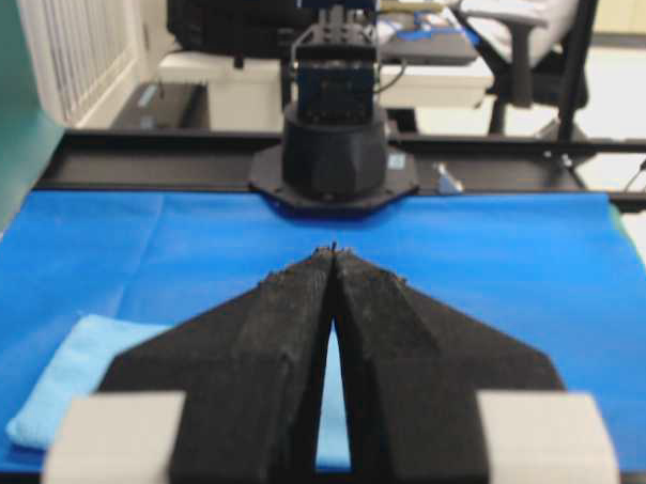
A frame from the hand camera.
(1) What is the distance between the camera and point (156, 103) in inches? No need to be exact. Write numbers in words.
Solution: Fifty-seven inches
(2) point (70, 213) or point (196, 303) nearer to camera
Solution: Point (196, 303)
(3) Depth reading at point (599, 230) in inches? No need to be exact. Write numbers in words.
Solution: Thirty inches
(4) the depth at point (357, 245) in inches? No need to be exact. Write numbers in words.
Solution: Twenty-nine inches
(5) Camera distance of point (385, 203) in inches? No need to be exact. Write numbers in words.
Solution: Thirty-one inches
(6) Checking: how far is point (262, 109) from my camera right now in inches? No need to be exact. Write numbers in words.
Solution: Sixty inches
